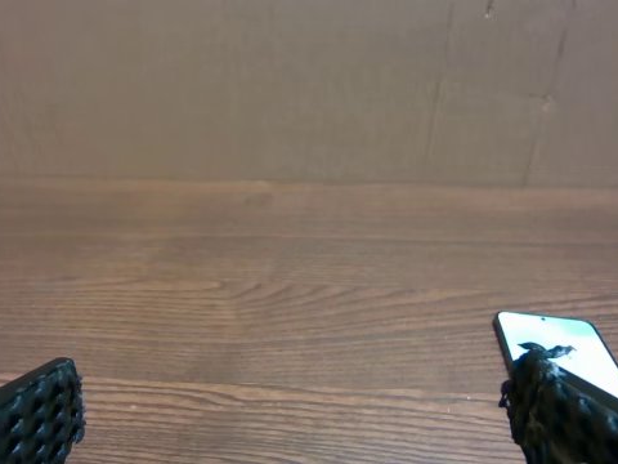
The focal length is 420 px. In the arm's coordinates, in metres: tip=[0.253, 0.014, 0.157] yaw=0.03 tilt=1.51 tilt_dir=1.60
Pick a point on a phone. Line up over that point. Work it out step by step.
Phone: pixel (549, 330)
Going straight down, the gripper lands: below the picture
Error right in the picture ≈ 0.218 m
Error up in the picture ≈ 0.187 m
Picture right, in the arm's axes = (cos(yaw), sin(yaw)) = (cos(0.03), sin(0.03)) = (1.000, 0.030)
Picture up, in the arm's axes = (-sin(yaw), cos(yaw)) = (-0.030, 1.000)
Move = error right × picture right + error up × picture up = 0.218 × (1.000, 0.030) + 0.187 × (-0.030, 1.000) = (0.212, 0.194) m
New position = tip + move = (0.253, 0.014) + (0.212, 0.194) = (0.465, 0.208) m
Distance to move = √(0.212² + 0.194²) = 0.287 m
Already lined up (within 0.02 m)? 0.287 ≥ 0.02, so no
